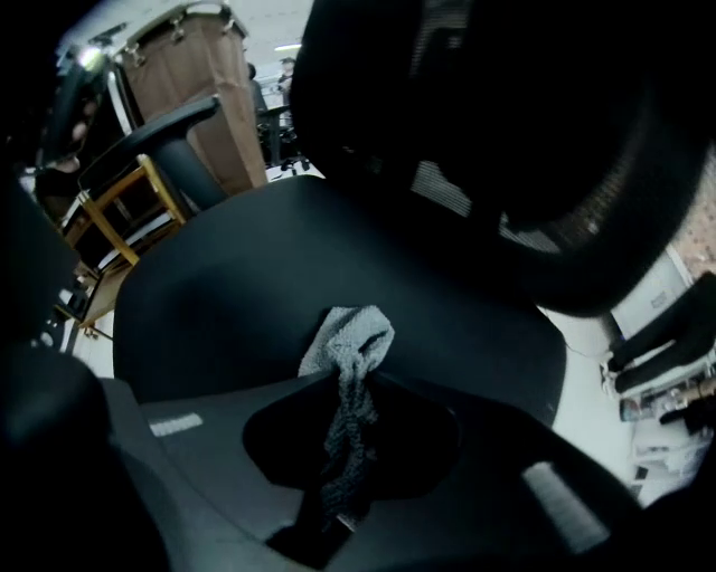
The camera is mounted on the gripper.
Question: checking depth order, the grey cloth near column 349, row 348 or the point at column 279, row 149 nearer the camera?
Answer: the grey cloth near column 349, row 348

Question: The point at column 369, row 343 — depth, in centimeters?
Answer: 11.4 centimeters

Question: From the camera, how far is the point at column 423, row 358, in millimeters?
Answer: 111 millimeters

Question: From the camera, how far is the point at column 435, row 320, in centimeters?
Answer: 13.0 centimeters

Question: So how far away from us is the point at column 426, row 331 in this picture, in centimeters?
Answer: 12.4 centimeters

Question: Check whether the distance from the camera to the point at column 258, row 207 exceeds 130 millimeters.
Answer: yes

